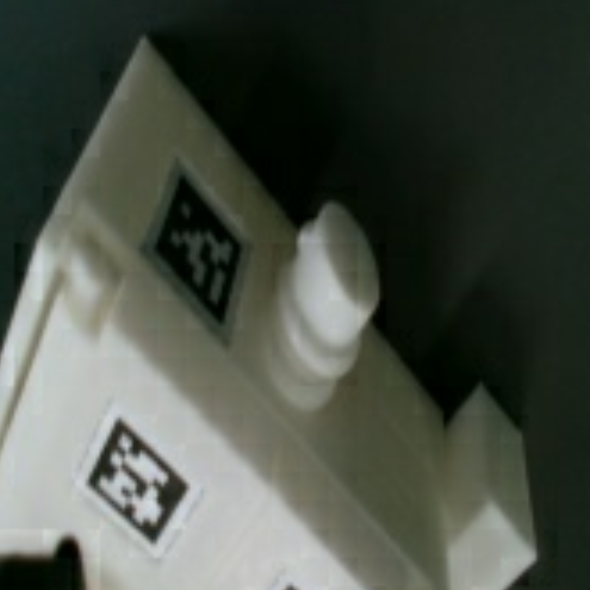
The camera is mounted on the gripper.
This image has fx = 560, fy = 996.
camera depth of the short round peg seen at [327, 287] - 0.140 m
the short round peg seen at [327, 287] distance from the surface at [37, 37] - 0.100 m
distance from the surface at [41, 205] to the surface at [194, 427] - 0.092 m
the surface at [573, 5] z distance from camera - 0.143 m
